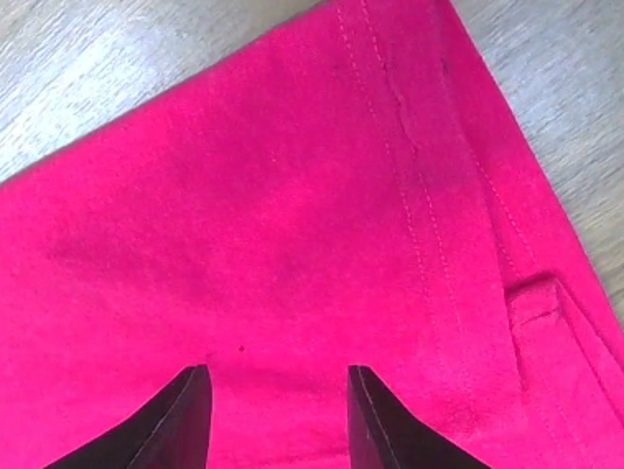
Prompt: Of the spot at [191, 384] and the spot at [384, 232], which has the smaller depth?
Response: The spot at [191, 384].

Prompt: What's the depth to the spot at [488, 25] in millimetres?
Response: Roughly 171mm.

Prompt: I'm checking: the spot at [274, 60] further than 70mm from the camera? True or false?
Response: True.

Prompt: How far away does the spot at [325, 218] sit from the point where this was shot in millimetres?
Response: Roughly 191mm.

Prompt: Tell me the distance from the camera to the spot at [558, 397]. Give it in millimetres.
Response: Roughly 210mm.

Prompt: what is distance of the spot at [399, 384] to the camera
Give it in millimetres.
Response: Roughly 211mm.

